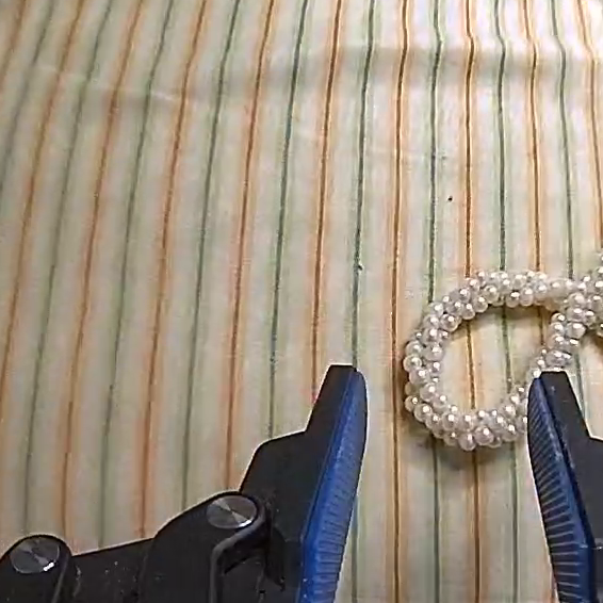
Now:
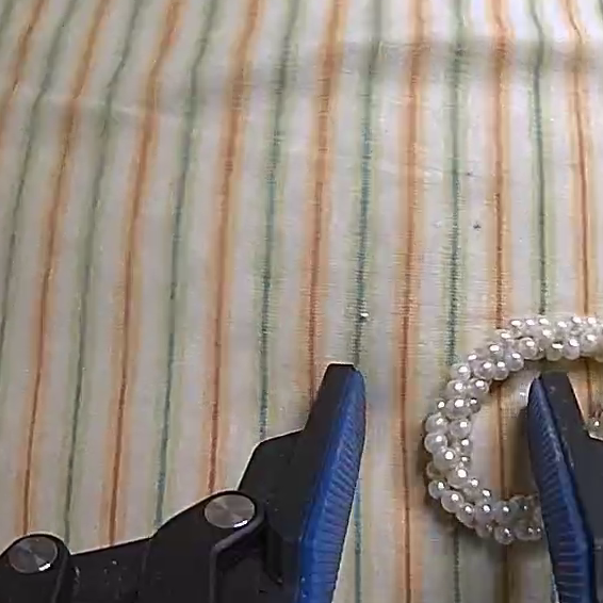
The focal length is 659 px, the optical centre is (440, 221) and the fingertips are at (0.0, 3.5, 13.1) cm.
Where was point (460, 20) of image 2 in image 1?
[438, 33]
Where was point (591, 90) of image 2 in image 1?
[544, 93]
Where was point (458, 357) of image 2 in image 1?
[434, 300]
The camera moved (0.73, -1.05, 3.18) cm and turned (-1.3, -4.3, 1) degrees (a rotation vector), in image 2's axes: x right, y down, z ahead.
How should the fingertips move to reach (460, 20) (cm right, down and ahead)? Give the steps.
Match in image 1: (438, 33)
Lens distortion: small
Without the rotation = (438, 33) rotated by (1.3, 4.3, -1) degrees = (484, 16)
Disparity in x = 484 − 460 = 24 px
Pixels from centre = 484 − 440 = 44 px
Depth = (focal length × move right − pixels from centre × move ahead) / disparity = (659 × 0.73 − 44 × 3.18) / 24 = (481.07 − 139.92) / 24 = 341.15 / 24 = 14.2 cm
Right of the camera ≈ 0.5 cm
Down from the camera ≈ -4.5 cm
From the fingertips = (right, down, depth) − fingertips = (0.5, -4.5, 14.2) − (0.0, 3.5, 13.1) = (0.5, -8.0, 1.1) cm
Between the fingers? no
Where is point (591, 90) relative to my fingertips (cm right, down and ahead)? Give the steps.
Match in image 1: (544, 93)
Lens distortion: too large to triangulate
Depth by eye ≈ 14.9 cm
Right of the camera ≈ 3.5 cm
Down from the camera ≈ -3.1 cm
From the fingertips = (right, down, depth) − fingertips = (3.5, -3.1, 14.9) − (0.0, 3.5, 13.1) = (3.5, -6.6, 1.8) cm
Between the fingers? no
